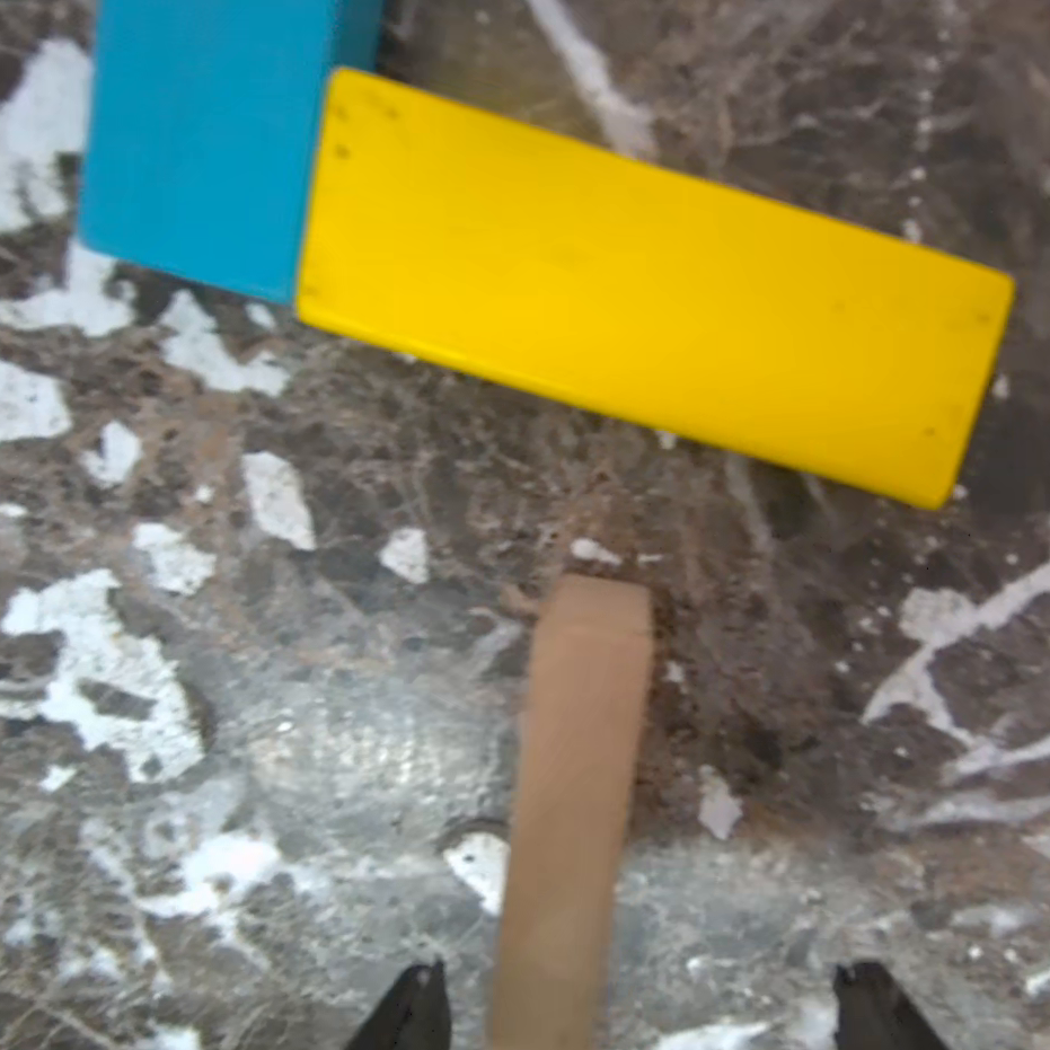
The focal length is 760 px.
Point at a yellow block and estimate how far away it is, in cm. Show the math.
Position in the image: (635, 290)
Endpoints: (312, 191), (981, 396)
Size in pixels = √((981 - 312)² + (396 - 191)²) = 700 px
Physical size ≈ 9.0 cm
Distance = focal length × physical size / size in pixels = 760 × 9.0 / 700 = 9.8 cm
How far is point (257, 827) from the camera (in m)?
0.129
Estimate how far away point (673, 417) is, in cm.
10.1
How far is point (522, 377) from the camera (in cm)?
10.0
